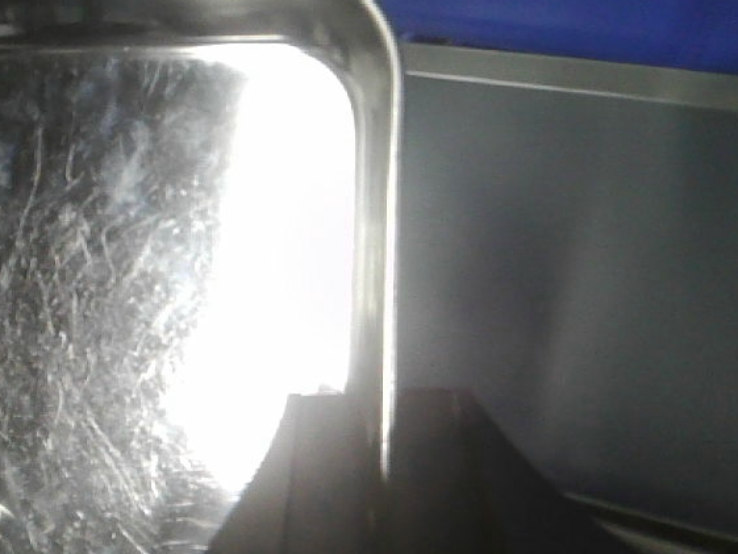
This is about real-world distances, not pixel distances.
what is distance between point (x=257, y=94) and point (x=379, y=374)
They're about 2.9 inches apart.

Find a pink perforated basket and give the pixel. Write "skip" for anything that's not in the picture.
skip

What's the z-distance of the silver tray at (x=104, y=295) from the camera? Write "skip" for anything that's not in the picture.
The camera is 6.3 inches from the silver tray at (x=104, y=295).

